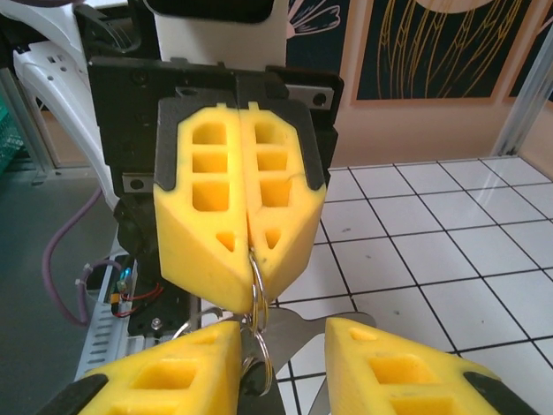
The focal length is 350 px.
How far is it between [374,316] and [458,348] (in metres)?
0.101

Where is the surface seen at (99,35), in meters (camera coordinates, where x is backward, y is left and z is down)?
(-0.240, 0.123, -0.119)

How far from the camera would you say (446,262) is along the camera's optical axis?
0.522 m

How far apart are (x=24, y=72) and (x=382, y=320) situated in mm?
503

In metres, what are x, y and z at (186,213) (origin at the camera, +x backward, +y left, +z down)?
(-0.093, 0.024, 0.002)

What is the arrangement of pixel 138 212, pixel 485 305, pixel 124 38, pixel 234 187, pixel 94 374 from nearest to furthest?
pixel 94 374, pixel 234 187, pixel 124 38, pixel 138 212, pixel 485 305

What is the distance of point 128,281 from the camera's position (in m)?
0.461

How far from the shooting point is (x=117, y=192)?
0.522 feet

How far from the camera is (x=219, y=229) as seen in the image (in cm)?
9.2

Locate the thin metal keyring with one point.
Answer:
[256,290]

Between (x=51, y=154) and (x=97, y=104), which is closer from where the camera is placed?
(x=97, y=104)

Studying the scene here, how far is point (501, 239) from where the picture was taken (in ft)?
1.850

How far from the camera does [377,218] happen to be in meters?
0.599

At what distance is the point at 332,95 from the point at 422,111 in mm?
688

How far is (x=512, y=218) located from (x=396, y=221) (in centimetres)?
21.1

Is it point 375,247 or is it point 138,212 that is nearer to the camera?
point 138,212

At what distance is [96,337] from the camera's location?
1.349 ft

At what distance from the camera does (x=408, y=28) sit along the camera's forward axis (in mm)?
645
